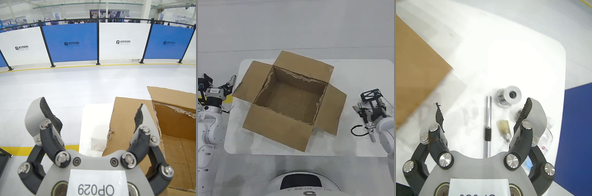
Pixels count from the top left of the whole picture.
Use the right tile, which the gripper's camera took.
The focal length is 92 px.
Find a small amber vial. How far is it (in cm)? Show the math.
Position in the image: (503, 127)
Edges: (501, 119), (506, 141)
Size in the image = √((506 - 501)² + (141 - 119)²) = 23 px
Actual size ≈ 6.5 cm
Distance from the camera = focal length · actual size / size in the image = 92 · 6.5 / 23 = 26.0 cm
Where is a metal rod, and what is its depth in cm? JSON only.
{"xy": [488, 114], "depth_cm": 26.7}
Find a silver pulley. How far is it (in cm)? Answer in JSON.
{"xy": [508, 96], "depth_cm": 22.0}
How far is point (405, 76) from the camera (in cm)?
24.7
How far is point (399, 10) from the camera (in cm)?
27.6
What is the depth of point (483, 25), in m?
0.311
